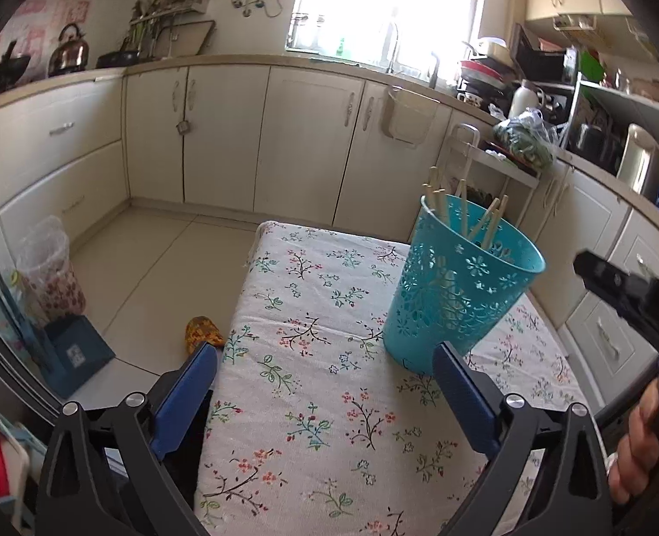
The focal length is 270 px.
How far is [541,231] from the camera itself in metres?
0.772

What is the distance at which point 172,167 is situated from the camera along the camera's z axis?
1036 mm

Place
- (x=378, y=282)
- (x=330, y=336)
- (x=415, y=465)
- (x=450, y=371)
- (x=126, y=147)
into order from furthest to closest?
(x=126, y=147) > (x=378, y=282) > (x=330, y=336) > (x=415, y=465) > (x=450, y=371)

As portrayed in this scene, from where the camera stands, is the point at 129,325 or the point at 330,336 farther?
the point at 129,325

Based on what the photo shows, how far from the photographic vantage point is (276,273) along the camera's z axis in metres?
0.339

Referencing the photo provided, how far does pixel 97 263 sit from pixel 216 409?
1076mm

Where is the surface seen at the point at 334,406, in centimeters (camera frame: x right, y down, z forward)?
(0.5, 12.2, 21.4)

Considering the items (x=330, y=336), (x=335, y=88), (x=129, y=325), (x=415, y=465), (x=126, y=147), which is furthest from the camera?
(x=126, y=147)

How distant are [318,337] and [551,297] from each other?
89.0 centimetres

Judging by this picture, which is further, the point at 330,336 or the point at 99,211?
the point at 99,211

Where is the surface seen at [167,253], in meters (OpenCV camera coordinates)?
(-0.660, -0.059, 0.948)

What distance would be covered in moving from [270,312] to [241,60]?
1028 millimetres

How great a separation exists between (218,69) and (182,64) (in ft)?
0.603

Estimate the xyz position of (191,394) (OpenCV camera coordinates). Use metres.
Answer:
(-0.053, 0.049, 0.085)

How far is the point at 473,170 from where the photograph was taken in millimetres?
963

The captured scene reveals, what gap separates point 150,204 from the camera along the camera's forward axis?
1.148 metres

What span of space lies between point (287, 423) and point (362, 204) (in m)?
1.061

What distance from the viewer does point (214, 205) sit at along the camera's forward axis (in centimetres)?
116.7

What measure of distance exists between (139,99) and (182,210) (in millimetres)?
624

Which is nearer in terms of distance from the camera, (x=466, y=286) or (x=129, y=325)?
(x=466, y=286)

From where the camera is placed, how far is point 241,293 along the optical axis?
0.997 feet

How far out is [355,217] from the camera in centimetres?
119.4

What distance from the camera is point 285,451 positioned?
0.171 m
